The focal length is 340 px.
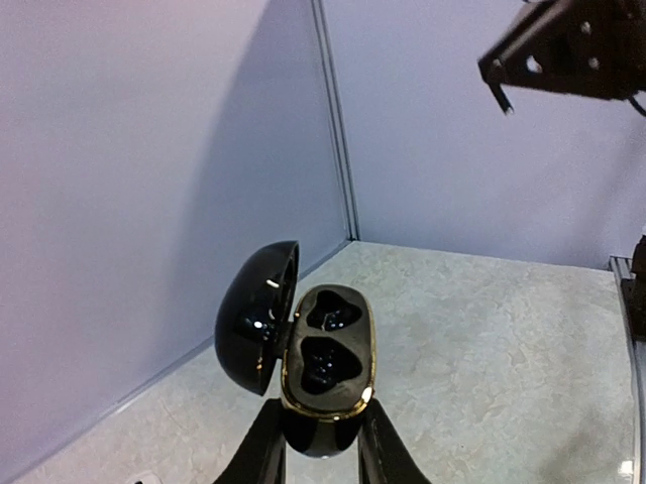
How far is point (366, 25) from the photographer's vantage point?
77.3 cm

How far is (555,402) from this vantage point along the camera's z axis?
350mm

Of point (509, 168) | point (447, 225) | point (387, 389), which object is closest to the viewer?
point (387, 389)

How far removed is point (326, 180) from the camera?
93.7 centimetres

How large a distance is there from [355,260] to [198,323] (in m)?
0.419

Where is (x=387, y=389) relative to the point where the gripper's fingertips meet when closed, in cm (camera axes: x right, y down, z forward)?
(9.6, 16.7, 36.4)

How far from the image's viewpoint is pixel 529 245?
743mm

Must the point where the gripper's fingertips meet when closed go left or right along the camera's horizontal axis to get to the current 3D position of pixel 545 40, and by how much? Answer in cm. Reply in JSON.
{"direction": "right", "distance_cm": 12.1}

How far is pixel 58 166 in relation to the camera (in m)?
0.405

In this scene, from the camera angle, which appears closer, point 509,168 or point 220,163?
point 220,163

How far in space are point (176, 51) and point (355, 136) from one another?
0.542 m

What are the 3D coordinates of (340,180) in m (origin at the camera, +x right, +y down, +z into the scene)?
(0.059, -0.164, 0.989)

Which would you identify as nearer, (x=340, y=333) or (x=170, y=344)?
(x=340, y=333)

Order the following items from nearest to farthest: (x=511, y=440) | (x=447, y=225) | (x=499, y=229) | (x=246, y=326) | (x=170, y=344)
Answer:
(x=246, y=326) → (x=511, y=440) → (x=170, y=344) → (x=499, y=229) → (x=447, y=225)

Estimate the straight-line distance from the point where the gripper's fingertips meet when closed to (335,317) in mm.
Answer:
30

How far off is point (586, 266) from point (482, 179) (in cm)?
34.5

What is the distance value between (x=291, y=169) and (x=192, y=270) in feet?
1.133

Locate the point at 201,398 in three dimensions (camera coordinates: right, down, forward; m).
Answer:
(-0.190, 0.258, 0.487)

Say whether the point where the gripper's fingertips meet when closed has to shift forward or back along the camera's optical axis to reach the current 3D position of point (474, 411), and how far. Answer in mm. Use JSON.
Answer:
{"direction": "forward", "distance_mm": 288}

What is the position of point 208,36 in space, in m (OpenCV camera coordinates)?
(-0.223, -0.402, 0.584)

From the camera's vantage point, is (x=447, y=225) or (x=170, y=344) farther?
(x=447, y=225)

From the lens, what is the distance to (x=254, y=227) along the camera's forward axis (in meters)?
0.741

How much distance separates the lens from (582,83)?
142 mm

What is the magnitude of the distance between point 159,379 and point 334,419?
602 mm

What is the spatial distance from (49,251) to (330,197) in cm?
71.6

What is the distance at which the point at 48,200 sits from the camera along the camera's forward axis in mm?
400

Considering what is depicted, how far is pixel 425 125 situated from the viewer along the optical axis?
79.9 centimetres
